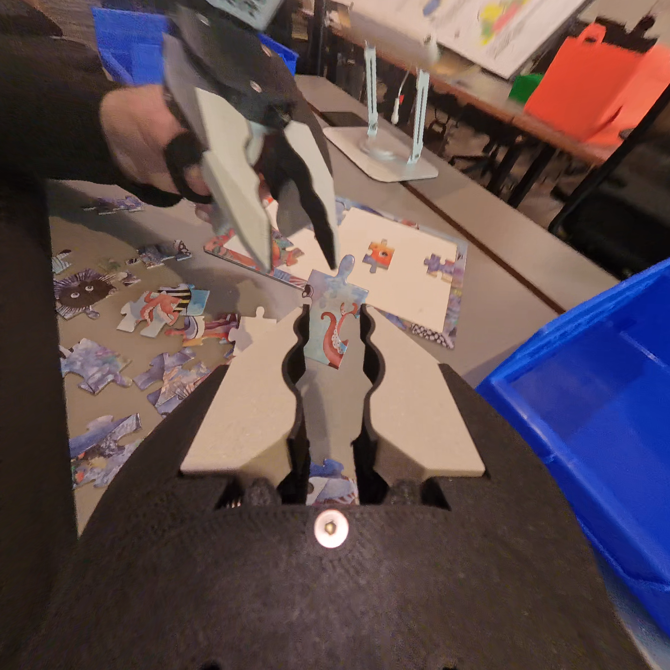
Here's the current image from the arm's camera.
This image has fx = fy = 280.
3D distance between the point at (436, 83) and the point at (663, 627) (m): 2.212
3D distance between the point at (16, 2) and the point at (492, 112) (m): 1.773
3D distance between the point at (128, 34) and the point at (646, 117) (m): 1.418
